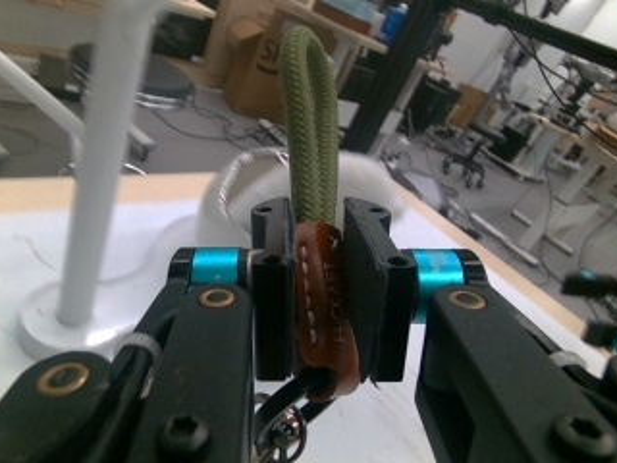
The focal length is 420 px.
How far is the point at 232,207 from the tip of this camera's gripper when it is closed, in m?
0.158

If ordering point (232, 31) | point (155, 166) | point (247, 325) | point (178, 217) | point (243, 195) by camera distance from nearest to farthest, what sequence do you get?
1. point (247, 325)
2. point (243, 195)
3. point (178, 217)
4. point (155, 166)
5. point (232, 31)

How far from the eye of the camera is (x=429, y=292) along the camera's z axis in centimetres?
8.4

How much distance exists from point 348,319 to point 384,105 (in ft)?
4.804

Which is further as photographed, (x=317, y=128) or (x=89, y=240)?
(x=89, y=240)

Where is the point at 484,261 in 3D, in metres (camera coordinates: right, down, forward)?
(0.262, 0.045, 0.644)

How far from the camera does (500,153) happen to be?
14.111 feet

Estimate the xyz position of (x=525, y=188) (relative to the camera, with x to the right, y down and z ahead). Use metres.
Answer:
(2.068, -0.417, 4.141)

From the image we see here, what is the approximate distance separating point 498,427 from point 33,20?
187.7 cm

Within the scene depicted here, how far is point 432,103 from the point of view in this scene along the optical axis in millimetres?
3860

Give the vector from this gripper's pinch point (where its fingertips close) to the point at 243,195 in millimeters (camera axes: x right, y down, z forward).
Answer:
(-43, -29, 146)

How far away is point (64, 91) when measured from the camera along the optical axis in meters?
1.775

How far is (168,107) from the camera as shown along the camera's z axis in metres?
1.010

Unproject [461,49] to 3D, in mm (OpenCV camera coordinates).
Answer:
(1410, -1687, 3947)

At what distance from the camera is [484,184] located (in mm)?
3733

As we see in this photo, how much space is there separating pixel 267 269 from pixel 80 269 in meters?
0.181

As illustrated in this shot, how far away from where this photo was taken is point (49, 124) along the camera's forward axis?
1610 mm

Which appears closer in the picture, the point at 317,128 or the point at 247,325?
the point at 247,325

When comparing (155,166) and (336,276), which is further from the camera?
(155,166)

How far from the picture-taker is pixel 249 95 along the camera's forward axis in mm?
2621

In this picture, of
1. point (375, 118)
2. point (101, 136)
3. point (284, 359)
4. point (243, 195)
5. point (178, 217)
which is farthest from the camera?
point (375, 118)

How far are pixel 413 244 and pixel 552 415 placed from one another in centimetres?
53.1

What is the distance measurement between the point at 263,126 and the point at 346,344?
268.0cm

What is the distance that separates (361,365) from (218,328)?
4.1cm

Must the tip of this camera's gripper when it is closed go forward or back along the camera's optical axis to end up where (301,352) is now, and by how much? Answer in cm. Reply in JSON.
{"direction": "back", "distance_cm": 1.8}

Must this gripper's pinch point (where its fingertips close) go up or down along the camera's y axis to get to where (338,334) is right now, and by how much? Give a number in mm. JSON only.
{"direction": "down", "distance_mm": 17}

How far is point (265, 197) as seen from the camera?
25.1cm
